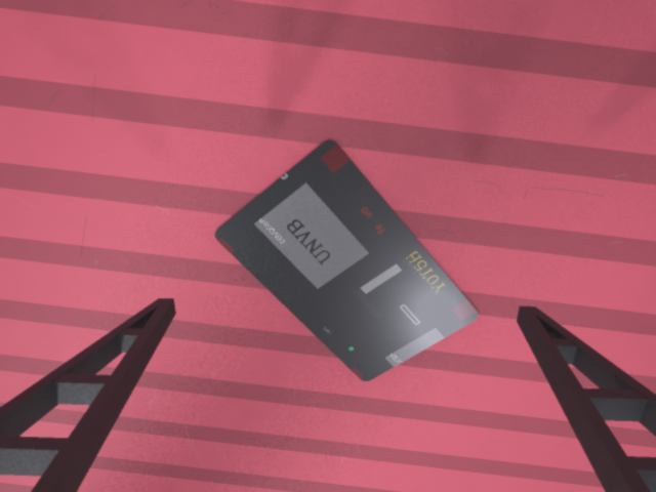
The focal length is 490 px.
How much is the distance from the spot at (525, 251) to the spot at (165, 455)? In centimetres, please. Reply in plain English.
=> Just about 18.0 centimetres.
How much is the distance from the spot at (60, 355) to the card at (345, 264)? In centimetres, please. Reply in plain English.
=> Just about 12.4 centimetres.
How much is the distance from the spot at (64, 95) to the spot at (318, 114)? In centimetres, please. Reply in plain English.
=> Just about 7.8 centimetres.
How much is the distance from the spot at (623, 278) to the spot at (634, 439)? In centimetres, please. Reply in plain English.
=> Just about 8.2 centimetres.
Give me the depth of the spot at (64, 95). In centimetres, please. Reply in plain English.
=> Maybe 14.9 centimetres.
